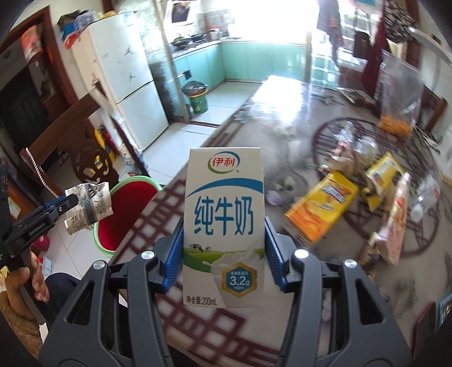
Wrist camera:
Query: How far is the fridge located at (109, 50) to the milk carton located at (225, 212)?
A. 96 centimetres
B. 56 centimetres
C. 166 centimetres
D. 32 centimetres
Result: C
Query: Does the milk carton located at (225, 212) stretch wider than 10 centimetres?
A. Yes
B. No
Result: B
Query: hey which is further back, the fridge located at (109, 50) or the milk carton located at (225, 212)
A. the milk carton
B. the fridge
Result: B
